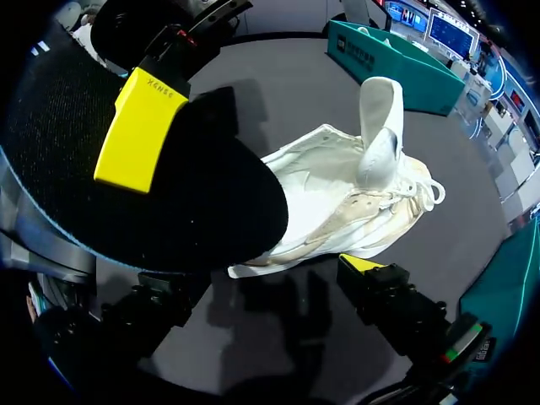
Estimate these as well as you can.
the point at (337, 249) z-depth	5.3 inches
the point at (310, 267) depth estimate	7.3 inches
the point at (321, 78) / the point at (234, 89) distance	8.5 inches
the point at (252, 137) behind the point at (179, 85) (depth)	8.9 inches
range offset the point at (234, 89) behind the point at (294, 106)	2.1 inches
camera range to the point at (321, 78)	14.5 inches
